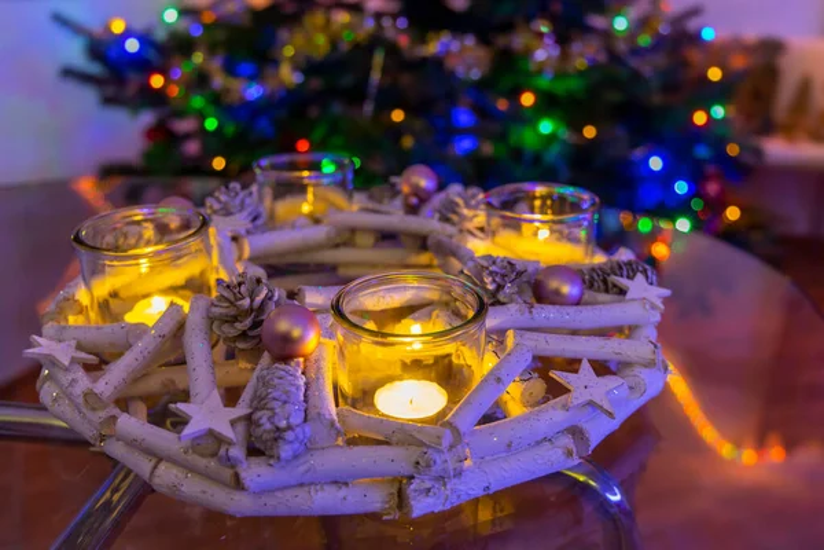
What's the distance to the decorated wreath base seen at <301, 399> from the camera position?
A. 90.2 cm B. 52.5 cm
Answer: B.
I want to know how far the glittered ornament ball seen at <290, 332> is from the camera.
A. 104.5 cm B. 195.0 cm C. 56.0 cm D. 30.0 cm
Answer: C.
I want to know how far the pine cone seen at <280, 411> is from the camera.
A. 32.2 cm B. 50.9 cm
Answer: B.
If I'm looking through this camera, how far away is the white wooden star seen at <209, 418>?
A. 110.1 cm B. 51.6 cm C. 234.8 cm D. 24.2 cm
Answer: B.
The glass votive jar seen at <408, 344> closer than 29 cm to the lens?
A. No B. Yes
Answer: A.
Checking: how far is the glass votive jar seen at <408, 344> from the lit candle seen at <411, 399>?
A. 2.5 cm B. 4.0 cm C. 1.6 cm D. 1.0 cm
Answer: B.
